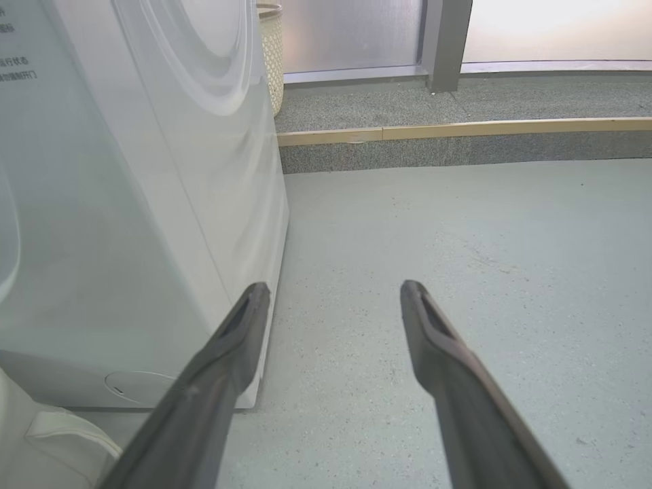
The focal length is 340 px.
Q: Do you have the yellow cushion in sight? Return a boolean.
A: false
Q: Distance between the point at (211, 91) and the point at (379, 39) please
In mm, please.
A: Somewhere around 749 millimetres.
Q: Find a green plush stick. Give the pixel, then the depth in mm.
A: No green plush stick in view, so I can't say.
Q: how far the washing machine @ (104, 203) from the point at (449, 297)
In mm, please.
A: Best guess: 491 millimetres.
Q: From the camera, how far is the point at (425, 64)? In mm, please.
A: That's 879 millimetres.
